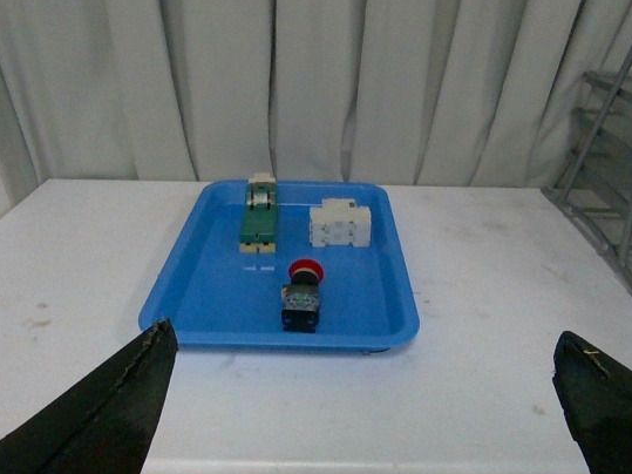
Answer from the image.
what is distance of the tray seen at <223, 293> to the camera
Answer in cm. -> 52.0 cm
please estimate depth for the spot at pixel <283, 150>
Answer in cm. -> 70.3 cm
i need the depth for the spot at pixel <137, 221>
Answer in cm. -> 65.6 cm
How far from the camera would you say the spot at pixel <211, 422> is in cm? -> 37.8 cm
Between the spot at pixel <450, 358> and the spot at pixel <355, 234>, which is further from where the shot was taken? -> the spot at pixel <355, 234>
